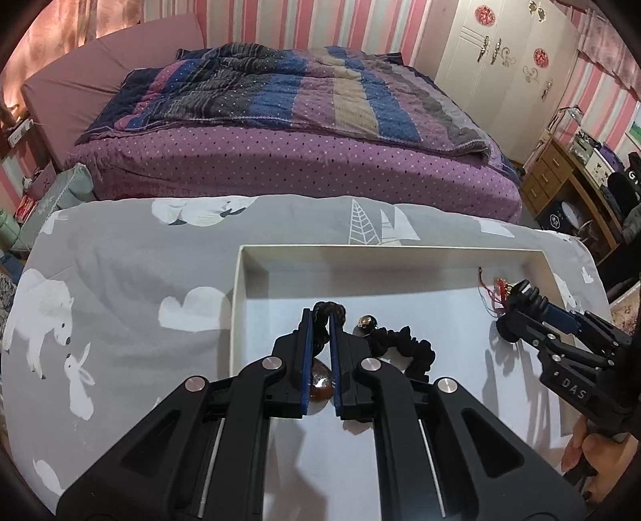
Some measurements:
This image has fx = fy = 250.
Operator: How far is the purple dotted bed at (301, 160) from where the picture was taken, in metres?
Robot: About 0.778 m.
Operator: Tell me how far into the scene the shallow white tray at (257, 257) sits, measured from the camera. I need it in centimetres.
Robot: Maybe 16.4 cm.
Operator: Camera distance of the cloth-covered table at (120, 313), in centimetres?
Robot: About 14.4 cm from the camera.
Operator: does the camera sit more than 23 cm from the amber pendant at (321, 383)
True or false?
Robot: false
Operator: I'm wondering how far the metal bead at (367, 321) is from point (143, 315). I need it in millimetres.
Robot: Approximately 166 mm.
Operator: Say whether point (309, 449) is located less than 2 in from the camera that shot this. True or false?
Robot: false
